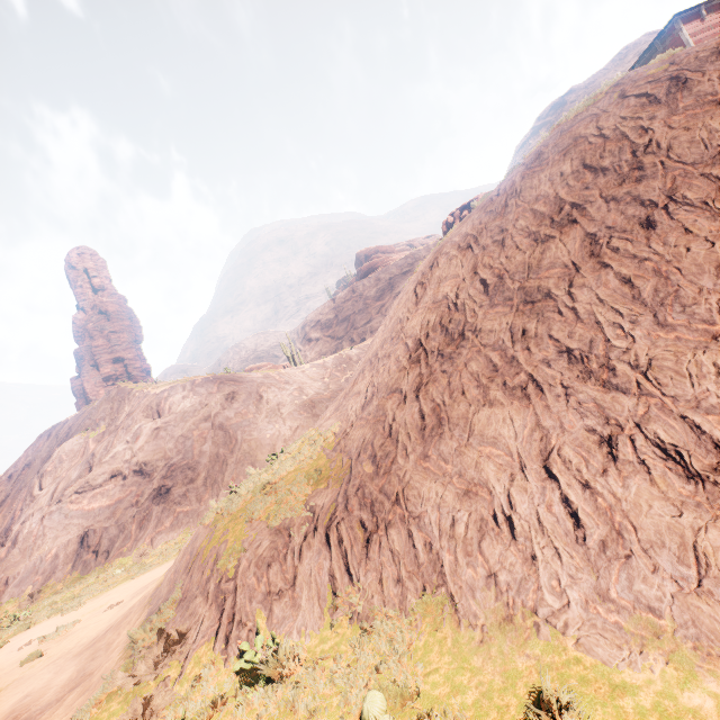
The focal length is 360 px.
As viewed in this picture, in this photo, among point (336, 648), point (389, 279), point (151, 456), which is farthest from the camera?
point (389, 279)

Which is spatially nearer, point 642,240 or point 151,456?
point 642,240

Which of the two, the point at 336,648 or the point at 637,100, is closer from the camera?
the point at 336,648

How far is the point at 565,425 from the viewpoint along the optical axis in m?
5.52

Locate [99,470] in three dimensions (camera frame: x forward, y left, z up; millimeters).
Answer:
(23578, 17057, -7258)

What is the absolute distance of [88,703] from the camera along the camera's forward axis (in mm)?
6527

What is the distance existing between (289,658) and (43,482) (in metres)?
30.6

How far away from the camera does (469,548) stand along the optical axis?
18.0 feet

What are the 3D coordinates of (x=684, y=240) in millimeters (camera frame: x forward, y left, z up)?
(5660, -5103, 1884)

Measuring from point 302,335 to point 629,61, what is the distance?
6605 centimetres

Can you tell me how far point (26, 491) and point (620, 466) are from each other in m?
37.3

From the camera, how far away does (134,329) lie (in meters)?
61.4

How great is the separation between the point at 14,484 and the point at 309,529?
146 feet

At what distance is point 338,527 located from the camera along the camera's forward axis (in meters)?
7.07

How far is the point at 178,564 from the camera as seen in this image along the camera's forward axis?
35.0 ft

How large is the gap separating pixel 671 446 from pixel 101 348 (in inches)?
2615

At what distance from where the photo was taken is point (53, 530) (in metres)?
21.9

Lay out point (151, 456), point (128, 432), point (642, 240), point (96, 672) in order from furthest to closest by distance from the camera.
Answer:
point (128, 432)
point (151, 456)
point (96, 672)
point (642, 240)

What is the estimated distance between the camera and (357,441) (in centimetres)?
913

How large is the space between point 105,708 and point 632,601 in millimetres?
8409

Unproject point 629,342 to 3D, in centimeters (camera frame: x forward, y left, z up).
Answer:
(553, -414, 27)

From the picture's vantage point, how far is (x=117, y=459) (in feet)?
77.5

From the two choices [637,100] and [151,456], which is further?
[151,456]
